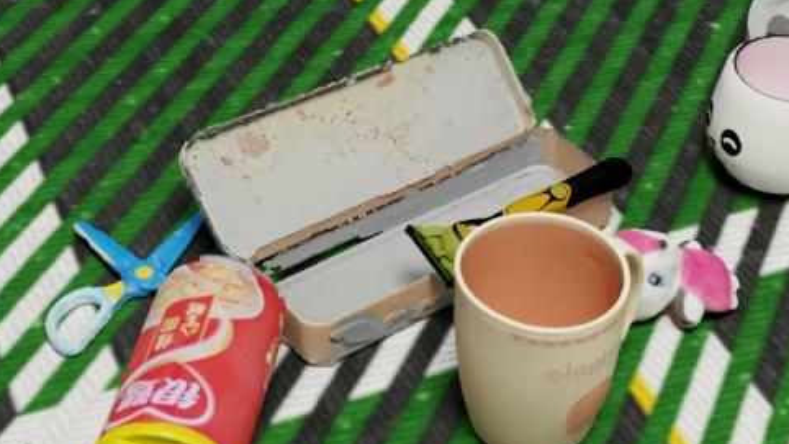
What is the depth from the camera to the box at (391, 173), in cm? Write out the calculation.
Edge pixels: (221, 249), (528, 96)
Real size across the line of sight ~ 19.4 cm
Size in the image = sqrt((528 - 221)**2 + (249 - 96)**2) = 343 px
Focal length ~ 1500 px
Distance from the camera = focal length * real size / size in the image = 1500 * 19.4 / 343 = 84.8 cm
